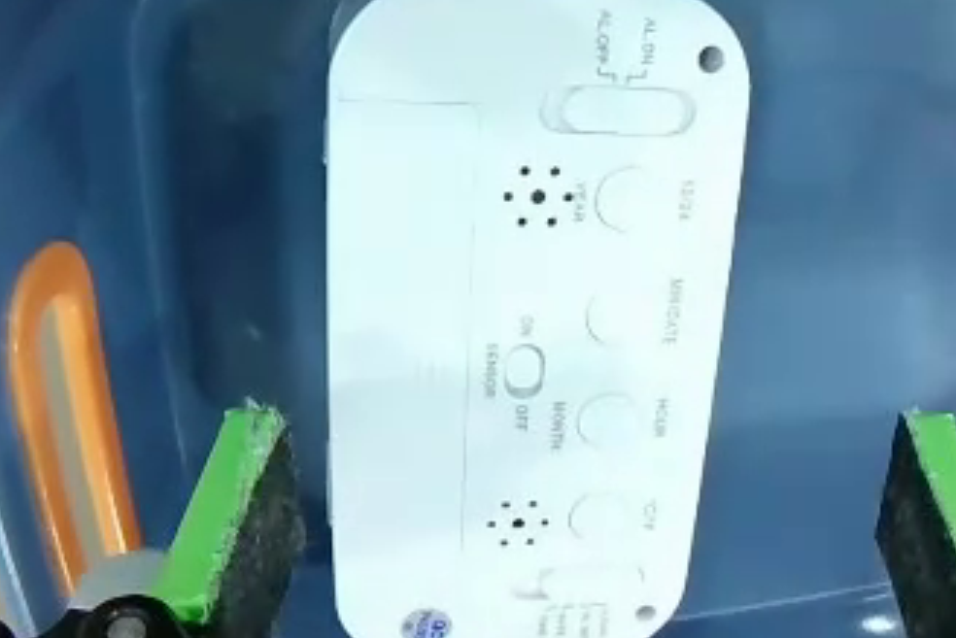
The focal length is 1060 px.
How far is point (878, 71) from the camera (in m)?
0.232
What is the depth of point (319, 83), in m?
0.213
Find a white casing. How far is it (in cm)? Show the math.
Pixel: (537, 138)
Edge pixels: (327, 320), (721, 320)
Apparent span = 721 - 327 = 394 px
Physical span ≈ 6.7 cm
Depth = focal length * physical span / apparent span = 1060 * 6.7 / 394 = 18.0 cm
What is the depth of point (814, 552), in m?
0.263
